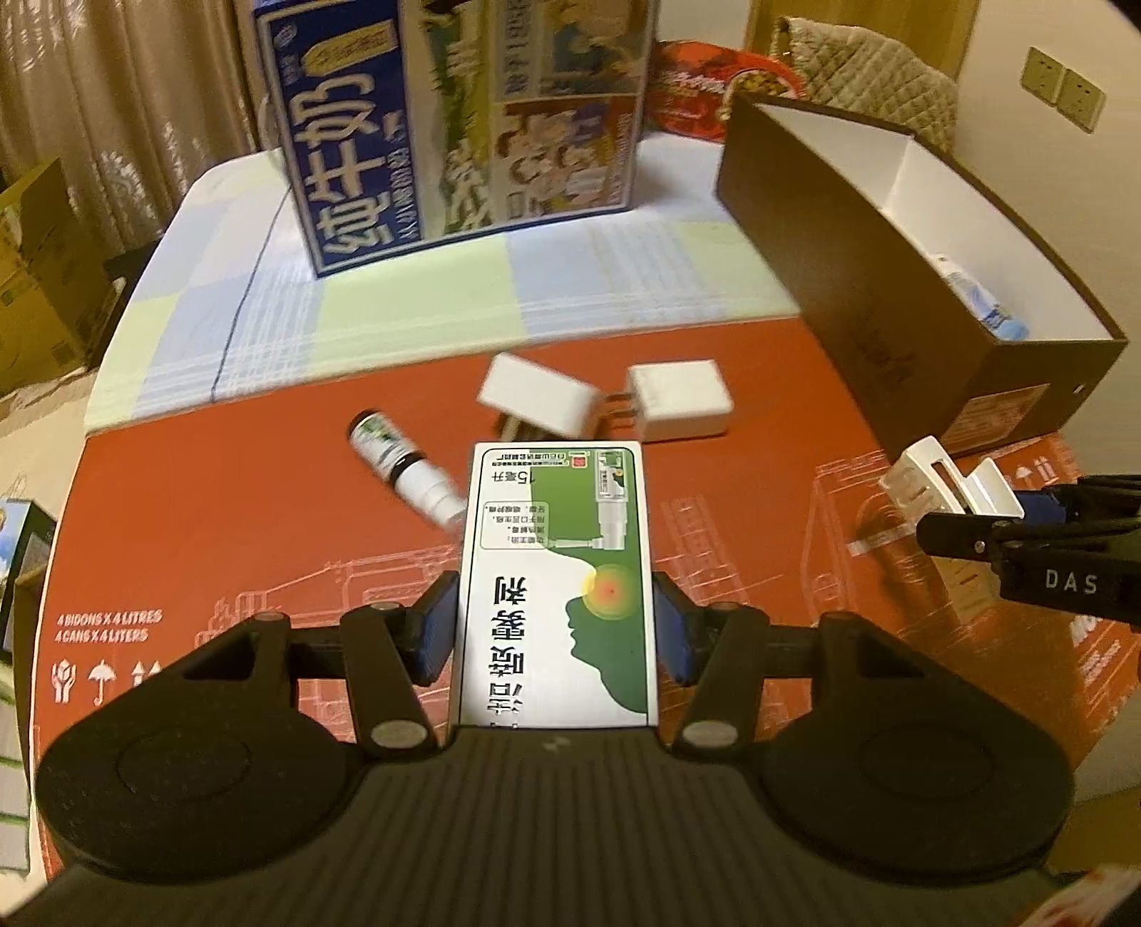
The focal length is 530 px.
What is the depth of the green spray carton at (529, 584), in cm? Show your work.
Physical size: about 5.1 cm
Opposite edges: (461, 584), (652, 584)
Apparent size = 652 - 461 = 191 px
Distance = focal length * physical size / apparent size = 530 * 5.1 / 191 = 14.2 cm
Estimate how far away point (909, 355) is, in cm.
26.2
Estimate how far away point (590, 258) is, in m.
0.397
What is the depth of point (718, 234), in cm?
43.1
